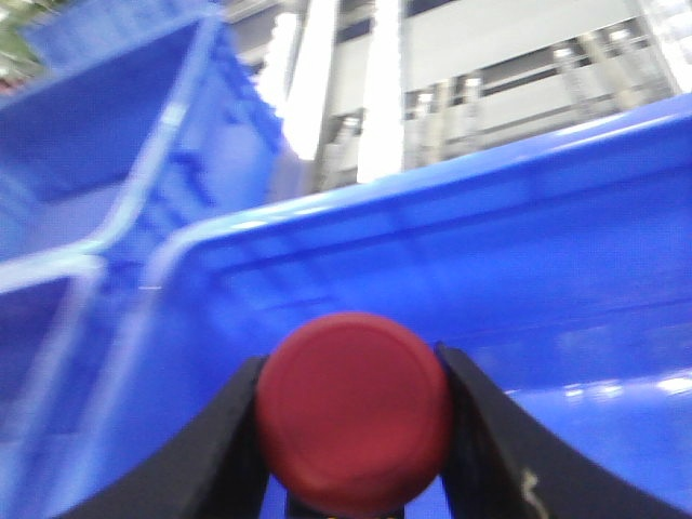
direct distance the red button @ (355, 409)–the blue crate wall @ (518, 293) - 26cm
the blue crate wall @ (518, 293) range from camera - 33cm
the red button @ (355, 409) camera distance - 10cm
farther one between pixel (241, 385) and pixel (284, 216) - pixel (284, 216)
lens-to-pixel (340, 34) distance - 82cm
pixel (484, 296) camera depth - 34cm
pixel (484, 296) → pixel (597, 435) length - 10cm
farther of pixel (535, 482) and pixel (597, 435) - pixel (597, 435)
